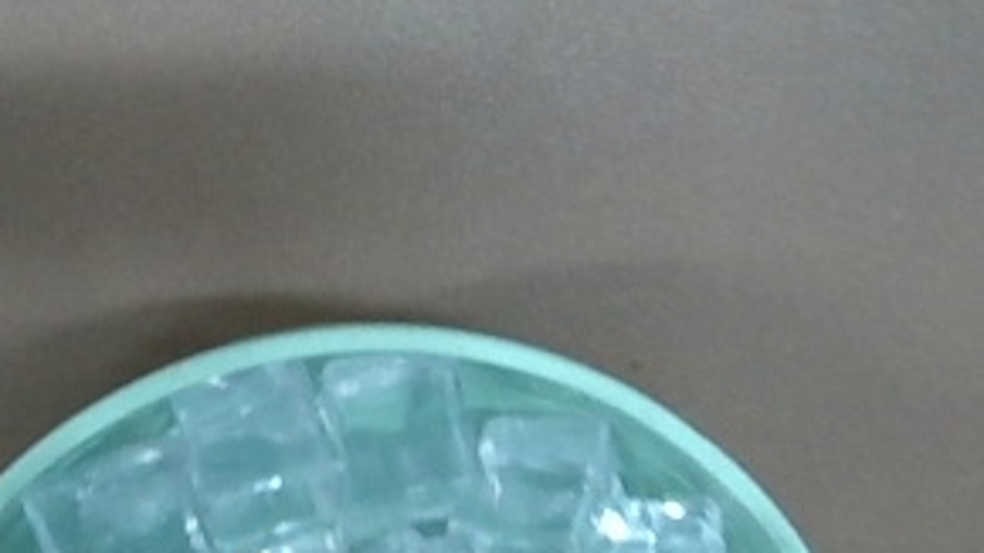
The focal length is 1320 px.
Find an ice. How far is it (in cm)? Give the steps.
Location: (266, 469)
Edges: (193, 491), (338, 454)
Apparent span = √((338 - 193)² + (491 - 454)²) = 150 px
Real span ≈ 2.0 cm
Distance = focal length · real span / apparent span = 1320 · 2.0 / 150 = 17.6 cm
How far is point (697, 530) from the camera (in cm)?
17.0
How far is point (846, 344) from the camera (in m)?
0.222
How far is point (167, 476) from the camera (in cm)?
17.1
